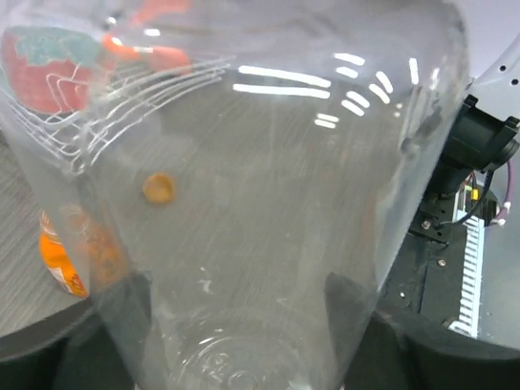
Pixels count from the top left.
Input: Give the along-axis distance from the fingertip plane to the orange bottle. Answer in cm. Format: JSON
Output: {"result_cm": 11.8}
Input: How far does the orange bottle sit to either side of the jaws? Answer in cm. Format: JSON Use signs: + is right.
Output: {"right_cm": -16.8}
